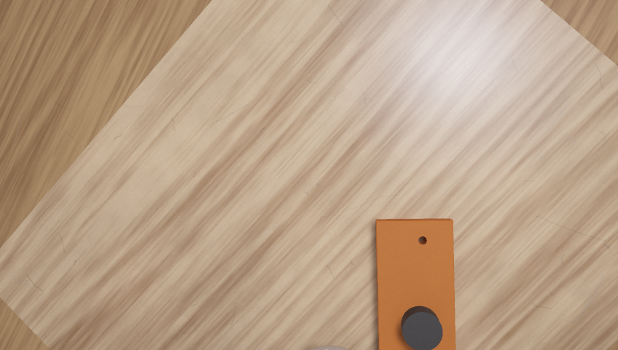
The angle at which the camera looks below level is 83°.
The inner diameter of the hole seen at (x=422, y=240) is 0.5cm.
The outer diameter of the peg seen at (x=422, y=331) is 2.4cm.
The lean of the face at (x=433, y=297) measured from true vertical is 90°.
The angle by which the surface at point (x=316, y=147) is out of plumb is 90°.
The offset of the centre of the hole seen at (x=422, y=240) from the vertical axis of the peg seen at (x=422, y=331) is 5.4cm.
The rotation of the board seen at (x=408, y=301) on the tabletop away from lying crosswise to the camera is 89°.
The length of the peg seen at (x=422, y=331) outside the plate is 1.3cm.
